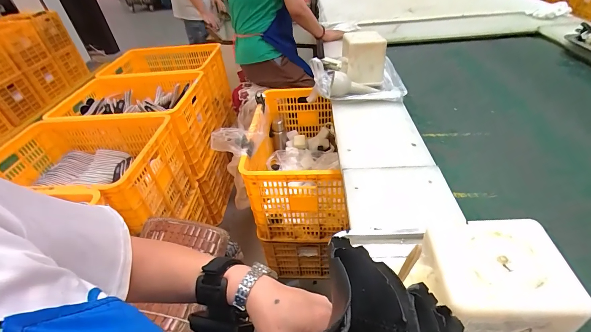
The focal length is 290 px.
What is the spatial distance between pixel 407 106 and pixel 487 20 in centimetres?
110.6

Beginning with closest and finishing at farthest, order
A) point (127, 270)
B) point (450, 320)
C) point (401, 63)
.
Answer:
point (450, 320) < point (127, 270) < point (401, 63)

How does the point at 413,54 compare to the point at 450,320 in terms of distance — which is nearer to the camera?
the point at 450,320

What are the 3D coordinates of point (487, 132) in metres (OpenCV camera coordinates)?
(0.605, -0.106, 0.923)

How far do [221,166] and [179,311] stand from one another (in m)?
1.412

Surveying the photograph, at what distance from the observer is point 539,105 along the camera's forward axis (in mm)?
1009

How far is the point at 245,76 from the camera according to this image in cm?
161.0

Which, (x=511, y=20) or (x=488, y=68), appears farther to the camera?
(x=511, y=20)

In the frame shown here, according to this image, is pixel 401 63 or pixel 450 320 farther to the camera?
pixel 401 63

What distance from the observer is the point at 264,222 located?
1.135 m

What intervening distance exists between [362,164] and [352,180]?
63mm

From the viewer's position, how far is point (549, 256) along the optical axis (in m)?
0.359

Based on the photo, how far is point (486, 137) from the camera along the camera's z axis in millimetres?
904

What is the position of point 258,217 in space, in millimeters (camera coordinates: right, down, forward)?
(-143, 196, 1119)

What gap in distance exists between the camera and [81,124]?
119.6cm

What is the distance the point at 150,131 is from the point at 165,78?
39.3 cm

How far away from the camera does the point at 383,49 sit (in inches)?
40.65

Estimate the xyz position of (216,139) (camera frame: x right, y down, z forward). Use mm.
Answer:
(-298, -101, 1108)

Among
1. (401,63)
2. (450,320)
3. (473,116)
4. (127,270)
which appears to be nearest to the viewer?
(450,320)

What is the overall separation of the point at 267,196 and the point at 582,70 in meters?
1.401

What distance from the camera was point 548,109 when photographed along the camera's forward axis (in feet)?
3.224

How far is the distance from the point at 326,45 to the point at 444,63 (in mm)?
582

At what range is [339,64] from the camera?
120.6 centimetres
